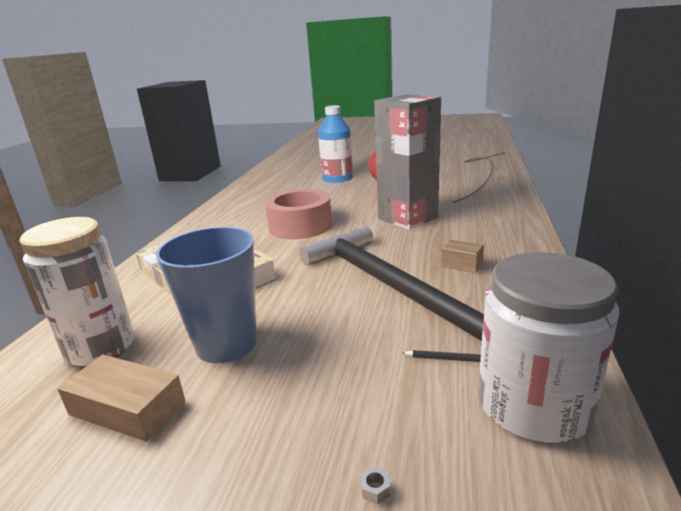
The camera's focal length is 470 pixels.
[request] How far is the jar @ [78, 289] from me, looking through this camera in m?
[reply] 0.438 meters
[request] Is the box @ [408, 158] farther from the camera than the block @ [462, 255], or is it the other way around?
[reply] the box
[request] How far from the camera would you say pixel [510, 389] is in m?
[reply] 0.345 meters
